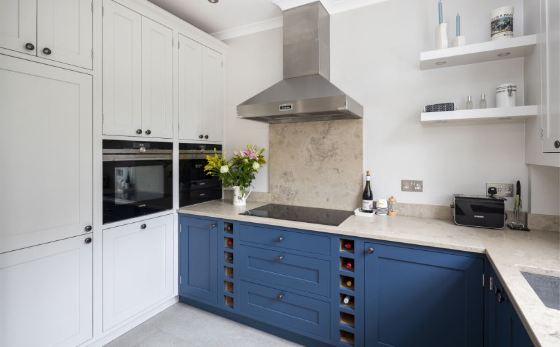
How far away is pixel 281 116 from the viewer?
2424mm

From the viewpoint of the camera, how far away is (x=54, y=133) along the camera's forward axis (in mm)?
1688

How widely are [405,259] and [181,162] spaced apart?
1969 millimetres

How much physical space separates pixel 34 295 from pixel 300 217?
1.71 m

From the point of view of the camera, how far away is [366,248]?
1.78 metres

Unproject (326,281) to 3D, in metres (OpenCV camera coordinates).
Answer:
(0.31, 0.73, 1.91)

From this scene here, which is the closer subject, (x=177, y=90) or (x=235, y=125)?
(x=177, y=90)

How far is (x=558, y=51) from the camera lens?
1.31 metres

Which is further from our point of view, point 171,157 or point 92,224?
point 171,157

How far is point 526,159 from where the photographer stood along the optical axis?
187cm

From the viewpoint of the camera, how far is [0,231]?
149 cm

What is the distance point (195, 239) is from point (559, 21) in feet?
8.81

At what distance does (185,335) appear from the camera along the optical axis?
216 centimetres

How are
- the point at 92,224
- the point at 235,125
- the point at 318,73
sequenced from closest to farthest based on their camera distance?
the point at 92,224
the point at 318,73
the point at 235,125

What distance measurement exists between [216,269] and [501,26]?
2646 millimetres

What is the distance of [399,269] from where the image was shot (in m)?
1.70

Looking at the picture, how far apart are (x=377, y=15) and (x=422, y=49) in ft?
1.57

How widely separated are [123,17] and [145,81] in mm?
453

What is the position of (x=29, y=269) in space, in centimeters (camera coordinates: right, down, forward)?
(-141, 54, 160)

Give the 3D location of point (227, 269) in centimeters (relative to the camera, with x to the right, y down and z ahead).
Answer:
(-44, 81, 237)

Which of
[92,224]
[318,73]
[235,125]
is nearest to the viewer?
[92,224]

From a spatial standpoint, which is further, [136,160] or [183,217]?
[183,217]

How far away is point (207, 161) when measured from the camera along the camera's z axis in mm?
2898
